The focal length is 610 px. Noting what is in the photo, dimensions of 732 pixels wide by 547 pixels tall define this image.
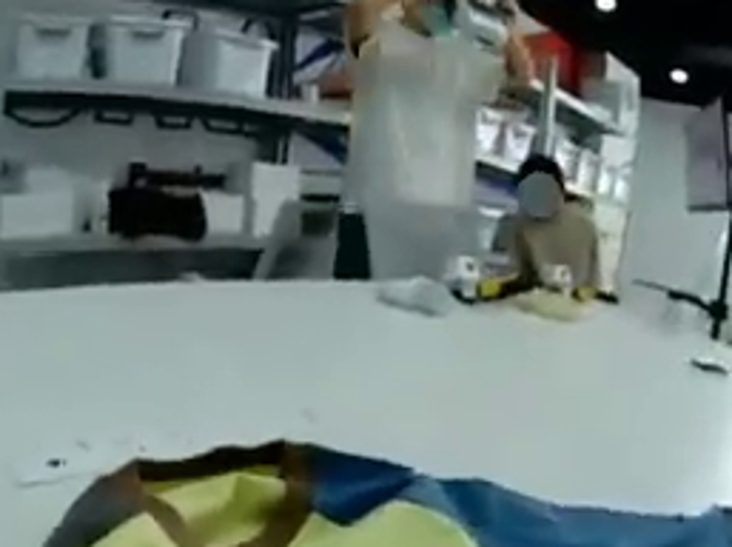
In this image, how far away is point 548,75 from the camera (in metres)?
3.50

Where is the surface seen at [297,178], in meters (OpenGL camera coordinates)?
(-0.274, 0.409, -2.560)

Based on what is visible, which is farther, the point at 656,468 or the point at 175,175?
the point at 175,175

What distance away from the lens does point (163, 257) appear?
98.53 inches

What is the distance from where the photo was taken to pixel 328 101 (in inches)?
110.74

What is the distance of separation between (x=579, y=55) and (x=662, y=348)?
4.20 meters

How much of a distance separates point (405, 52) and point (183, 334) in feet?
3.53

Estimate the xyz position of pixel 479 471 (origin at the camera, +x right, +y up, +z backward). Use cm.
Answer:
(9.7, -15.3, -46.7)

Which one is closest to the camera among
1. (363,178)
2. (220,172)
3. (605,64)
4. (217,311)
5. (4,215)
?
(217,311)

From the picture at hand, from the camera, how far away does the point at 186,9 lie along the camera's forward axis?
2613 mm

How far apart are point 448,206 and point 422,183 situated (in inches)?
3.85

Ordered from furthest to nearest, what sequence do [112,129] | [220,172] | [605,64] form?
[605,64] > [220,172] > [112,129]

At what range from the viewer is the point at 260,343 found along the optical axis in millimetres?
725

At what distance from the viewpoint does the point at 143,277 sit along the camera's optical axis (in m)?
2.48

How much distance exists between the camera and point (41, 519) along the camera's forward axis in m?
0.29

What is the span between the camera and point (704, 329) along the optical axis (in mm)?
1917

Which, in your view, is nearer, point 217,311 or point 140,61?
point 217,311

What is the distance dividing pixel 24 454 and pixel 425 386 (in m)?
0.43

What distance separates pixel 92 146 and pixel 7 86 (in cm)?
82.0

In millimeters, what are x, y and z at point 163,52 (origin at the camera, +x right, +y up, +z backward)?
(-647, 810, -1963)

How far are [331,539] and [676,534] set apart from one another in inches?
11.42

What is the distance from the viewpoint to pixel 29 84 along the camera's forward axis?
5.435 ft

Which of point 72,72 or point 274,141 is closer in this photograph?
point 72,72
